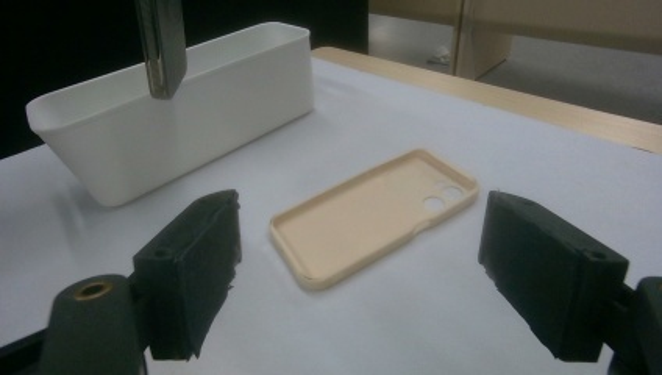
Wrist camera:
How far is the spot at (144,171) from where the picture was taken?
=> roughly 325 millimetres
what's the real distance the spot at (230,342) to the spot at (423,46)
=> roughly 2541 millimetres
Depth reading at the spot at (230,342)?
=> roughly 215 millimetres
